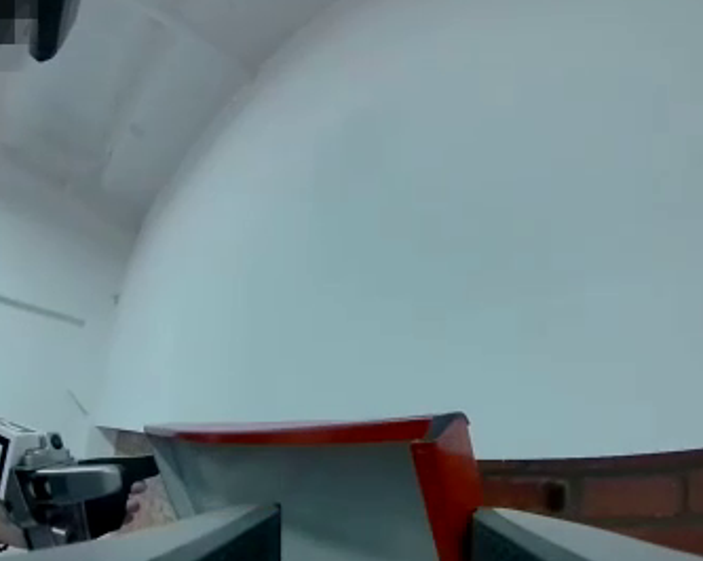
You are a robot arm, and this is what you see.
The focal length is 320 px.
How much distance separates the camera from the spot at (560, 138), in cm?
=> 31.5 cm
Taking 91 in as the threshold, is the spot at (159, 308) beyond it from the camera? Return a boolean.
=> False
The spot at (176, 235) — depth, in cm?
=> 131.4 cm
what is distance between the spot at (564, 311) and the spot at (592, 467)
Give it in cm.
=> 18.9 cm
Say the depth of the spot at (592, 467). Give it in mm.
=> 251 mm
